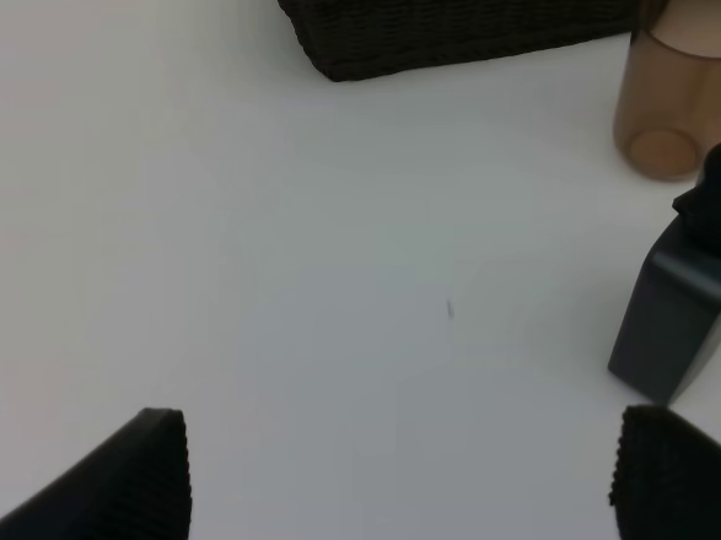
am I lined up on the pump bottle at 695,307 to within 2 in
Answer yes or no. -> no
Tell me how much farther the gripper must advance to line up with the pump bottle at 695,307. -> roughly 149 mm
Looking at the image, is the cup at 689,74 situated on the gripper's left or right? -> right
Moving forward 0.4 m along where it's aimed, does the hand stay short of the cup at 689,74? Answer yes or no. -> no
